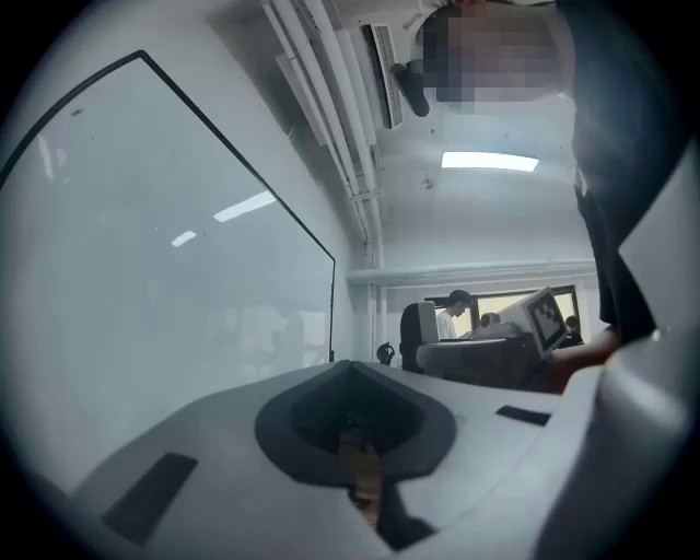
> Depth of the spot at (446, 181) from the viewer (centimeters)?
It's roughly 215.7 centimeters from the lens.
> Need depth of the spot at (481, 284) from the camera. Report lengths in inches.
The depth is 97.9 inches.
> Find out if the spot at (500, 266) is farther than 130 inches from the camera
No
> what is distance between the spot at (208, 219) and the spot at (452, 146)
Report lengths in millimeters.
About 2535 millimeters apart.
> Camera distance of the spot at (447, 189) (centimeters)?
About 230.6 centimeters from the camera.
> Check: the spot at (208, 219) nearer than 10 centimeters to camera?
No
